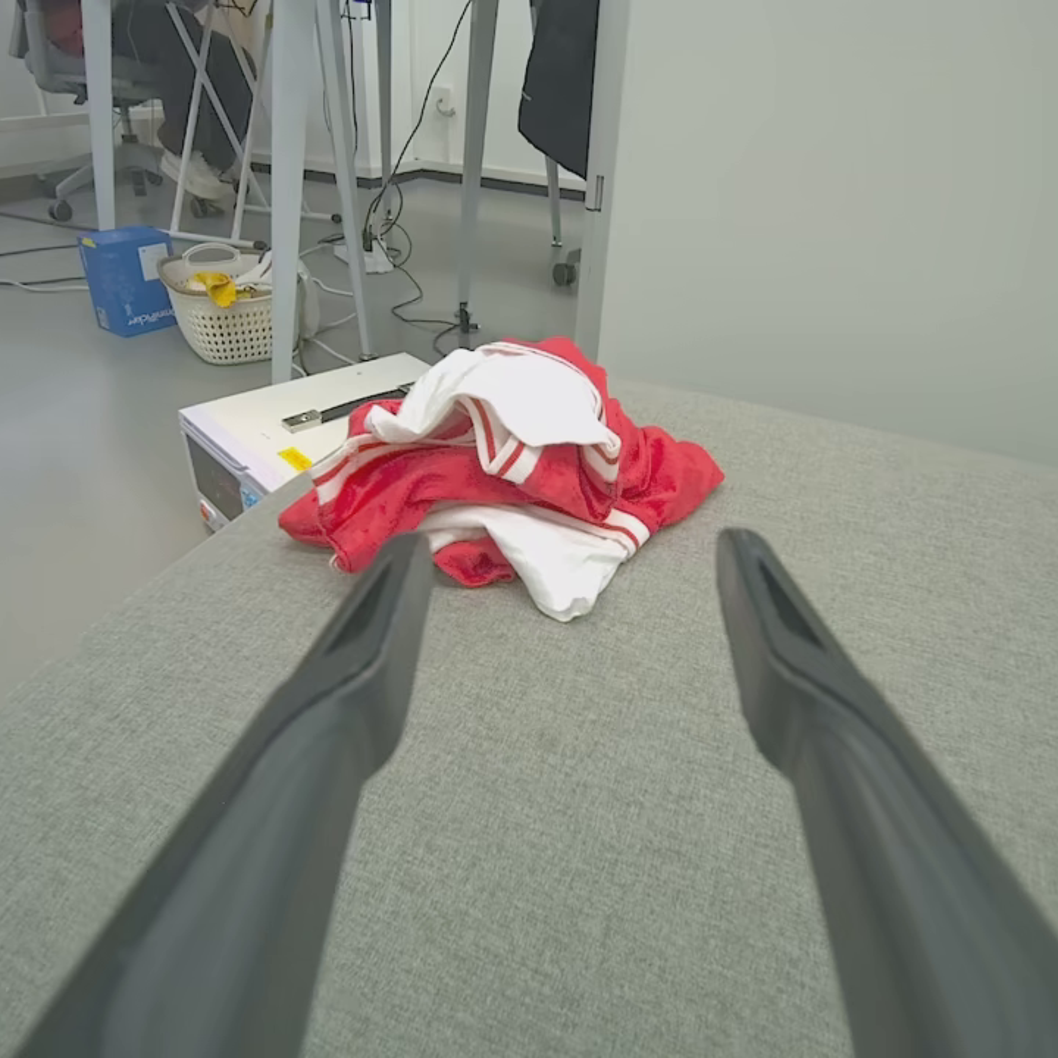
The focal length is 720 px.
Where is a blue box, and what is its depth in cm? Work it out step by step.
Position in the image: (125, 252)
Opposite edges: (122, 228), (138, 333)
Size in pixels = sqrt((138 - 122)^2 + (333 - 228)^2) = 106 px
Actual size ≈ 19.0 cm
Depth = focal length * actual size / size in pixels = 720 * 19.0 / 106 = 129.1 cm
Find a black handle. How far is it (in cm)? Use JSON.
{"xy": [974, 927], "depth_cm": 5.6}
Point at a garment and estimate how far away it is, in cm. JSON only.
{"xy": [504, 465], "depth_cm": 28.6}
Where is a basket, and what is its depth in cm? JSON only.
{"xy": [229, 332], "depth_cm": 122.8}
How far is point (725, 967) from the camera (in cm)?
18.8
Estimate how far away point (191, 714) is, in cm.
24.9
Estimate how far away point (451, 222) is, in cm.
222.9
